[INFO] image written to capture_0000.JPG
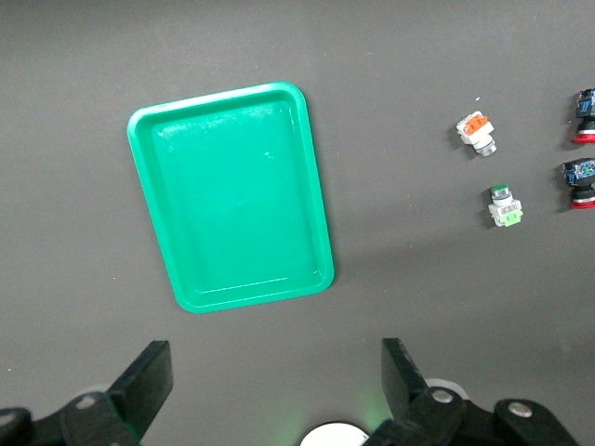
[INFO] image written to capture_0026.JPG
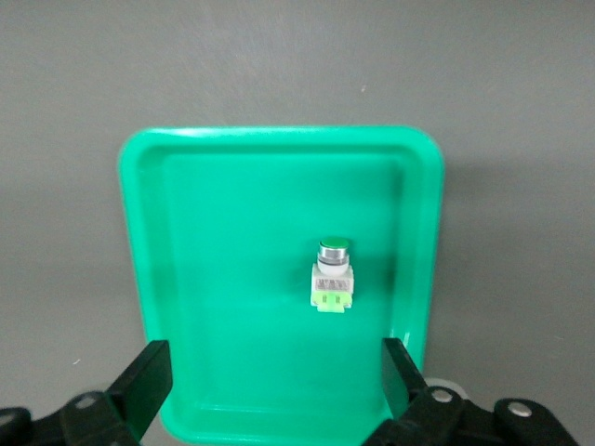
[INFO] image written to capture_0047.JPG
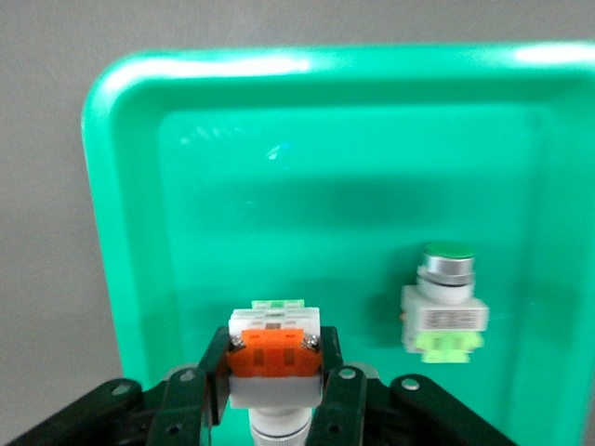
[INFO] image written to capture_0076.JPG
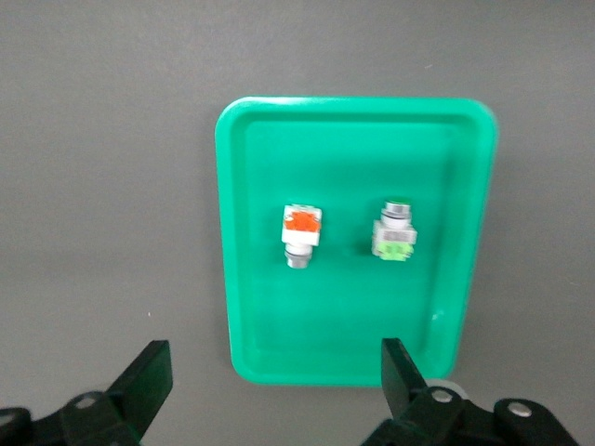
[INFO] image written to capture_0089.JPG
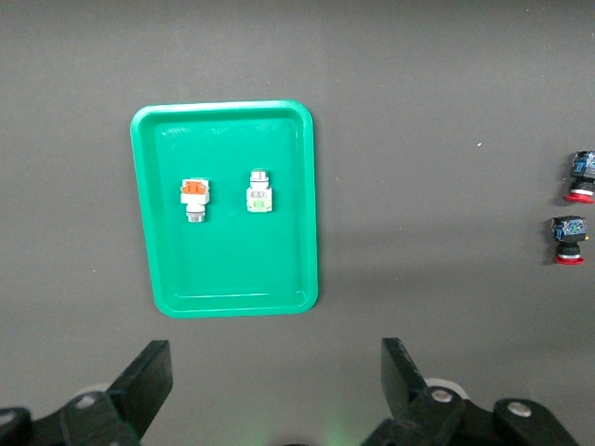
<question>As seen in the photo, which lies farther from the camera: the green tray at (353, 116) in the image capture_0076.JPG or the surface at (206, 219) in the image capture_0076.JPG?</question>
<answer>surface at (206, 219) in the image capture_0076.JPG</answer>
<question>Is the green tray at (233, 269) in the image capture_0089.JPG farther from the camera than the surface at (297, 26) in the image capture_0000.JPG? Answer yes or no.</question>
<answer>Yes</answer>
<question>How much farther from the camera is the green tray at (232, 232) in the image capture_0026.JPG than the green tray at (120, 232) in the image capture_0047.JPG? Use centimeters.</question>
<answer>15.8</answer>
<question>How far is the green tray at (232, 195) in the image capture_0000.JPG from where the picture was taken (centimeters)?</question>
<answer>57.6</answer>
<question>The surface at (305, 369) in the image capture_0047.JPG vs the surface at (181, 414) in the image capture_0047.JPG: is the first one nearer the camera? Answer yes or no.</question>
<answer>No</answer>
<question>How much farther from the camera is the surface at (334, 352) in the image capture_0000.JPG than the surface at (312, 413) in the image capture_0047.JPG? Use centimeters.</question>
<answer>49.6</answer>
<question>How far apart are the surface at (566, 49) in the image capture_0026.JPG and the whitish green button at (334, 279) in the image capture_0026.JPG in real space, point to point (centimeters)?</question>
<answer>25.5</answer>
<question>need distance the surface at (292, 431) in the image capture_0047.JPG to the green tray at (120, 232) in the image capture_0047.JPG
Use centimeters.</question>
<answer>12.4</answer>
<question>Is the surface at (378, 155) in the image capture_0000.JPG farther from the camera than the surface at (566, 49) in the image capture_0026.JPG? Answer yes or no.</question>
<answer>Yes</answer>
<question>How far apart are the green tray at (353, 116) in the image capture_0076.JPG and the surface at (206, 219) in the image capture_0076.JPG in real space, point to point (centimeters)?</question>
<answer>19.1</answer>
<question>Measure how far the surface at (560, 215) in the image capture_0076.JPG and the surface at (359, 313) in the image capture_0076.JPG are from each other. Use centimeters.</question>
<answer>24.6</answer>
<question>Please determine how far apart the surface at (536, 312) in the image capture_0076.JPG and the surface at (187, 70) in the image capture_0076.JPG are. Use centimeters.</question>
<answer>47.7</answer>
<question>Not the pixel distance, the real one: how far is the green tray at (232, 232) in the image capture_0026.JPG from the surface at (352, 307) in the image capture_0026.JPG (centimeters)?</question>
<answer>13.7</answer>
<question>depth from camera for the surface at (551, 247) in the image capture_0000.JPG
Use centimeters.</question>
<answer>61.2</answer>
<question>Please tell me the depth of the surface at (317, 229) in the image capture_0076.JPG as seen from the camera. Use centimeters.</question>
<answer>37.1</answer>
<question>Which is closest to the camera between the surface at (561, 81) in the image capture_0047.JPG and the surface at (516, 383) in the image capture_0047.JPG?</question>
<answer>surface at (561, 81) in the image capture_0047.JPG</answer>
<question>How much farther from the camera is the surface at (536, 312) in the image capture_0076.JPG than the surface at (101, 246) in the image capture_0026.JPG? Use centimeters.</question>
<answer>7.6</answer>
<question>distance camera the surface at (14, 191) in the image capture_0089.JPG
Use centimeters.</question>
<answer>56.5</answer>
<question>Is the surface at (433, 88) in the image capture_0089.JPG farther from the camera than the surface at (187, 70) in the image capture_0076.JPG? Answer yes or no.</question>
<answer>Yes</answer>
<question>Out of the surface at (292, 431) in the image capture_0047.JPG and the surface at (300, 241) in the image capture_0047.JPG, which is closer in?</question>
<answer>surface at (292, 431) in the image capture_0047.JPG</answer>
